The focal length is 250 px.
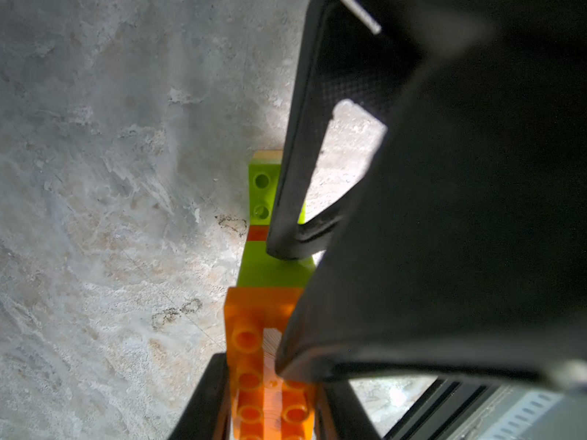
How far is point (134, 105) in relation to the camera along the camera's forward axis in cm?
16.4

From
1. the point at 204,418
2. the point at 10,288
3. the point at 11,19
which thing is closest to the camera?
the point at 204,418

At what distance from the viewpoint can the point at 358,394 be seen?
0.276 m

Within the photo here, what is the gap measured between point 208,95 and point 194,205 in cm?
7.7

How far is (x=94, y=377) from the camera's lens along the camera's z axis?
0.239 metres

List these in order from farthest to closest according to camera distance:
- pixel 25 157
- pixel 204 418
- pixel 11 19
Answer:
1. pixel 25 157
2. pixel 11 19
3. pixel 204 418

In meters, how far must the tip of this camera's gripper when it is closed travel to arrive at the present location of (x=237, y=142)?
0.139

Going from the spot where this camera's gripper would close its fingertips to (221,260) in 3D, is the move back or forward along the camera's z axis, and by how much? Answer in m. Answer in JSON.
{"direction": "forward", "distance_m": 0.114}

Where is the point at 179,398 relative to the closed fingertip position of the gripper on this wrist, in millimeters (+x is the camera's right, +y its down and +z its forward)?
(-116, 132, 163)

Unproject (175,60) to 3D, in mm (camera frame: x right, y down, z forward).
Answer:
(-78, -99, 158)

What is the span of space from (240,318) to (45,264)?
0.236 metres

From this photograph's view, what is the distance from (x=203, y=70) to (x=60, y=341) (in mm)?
274

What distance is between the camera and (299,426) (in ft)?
0.263

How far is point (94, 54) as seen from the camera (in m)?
0.152

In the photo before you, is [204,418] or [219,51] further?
[219,51]

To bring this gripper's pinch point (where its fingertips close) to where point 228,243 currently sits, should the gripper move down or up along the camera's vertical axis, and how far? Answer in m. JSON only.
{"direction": "up", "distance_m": 0.033}

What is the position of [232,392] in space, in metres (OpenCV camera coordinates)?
(-0.020, 0.052, 0.078)

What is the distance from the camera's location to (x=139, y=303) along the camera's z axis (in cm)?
21.5

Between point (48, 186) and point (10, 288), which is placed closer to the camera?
point (48, 186)

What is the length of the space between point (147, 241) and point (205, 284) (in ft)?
0.197

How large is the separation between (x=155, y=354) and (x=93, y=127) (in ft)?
0.661

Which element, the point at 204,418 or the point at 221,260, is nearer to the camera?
the point at 204,418

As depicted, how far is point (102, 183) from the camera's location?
17.9 centimetres

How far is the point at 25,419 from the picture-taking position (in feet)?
0.821

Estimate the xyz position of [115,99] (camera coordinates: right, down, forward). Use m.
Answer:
(-0.124, -0.078, 0.162)

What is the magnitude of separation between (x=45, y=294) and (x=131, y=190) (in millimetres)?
134

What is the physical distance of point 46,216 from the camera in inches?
7.17
